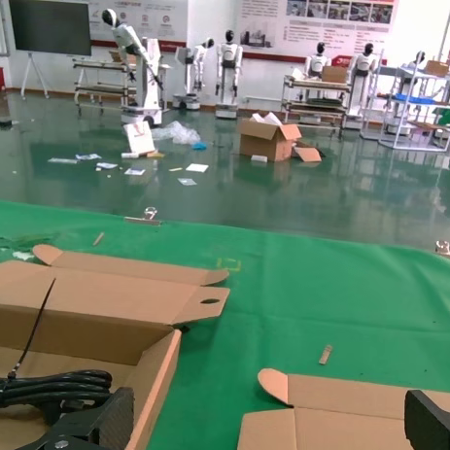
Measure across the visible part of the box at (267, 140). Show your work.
True span ≈ 56.0 cm
Edge pixels: (240, 138), (292, 143)
Span in pixels = sqrt((292 - 240)^2 + (143 - 138)^2) = 52 px
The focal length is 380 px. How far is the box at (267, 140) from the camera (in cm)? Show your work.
Depth = focal length * true span / span in pixels = 380 * 56.0 / 52 = 409.2 cm
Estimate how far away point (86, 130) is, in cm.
453.5
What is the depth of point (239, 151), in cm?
432.6
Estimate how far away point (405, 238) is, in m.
2.735
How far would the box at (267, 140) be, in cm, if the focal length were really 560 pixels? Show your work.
Depth = focal length * true span / span in pixels = 560 * 56.0 / 52 = 603.1 cm
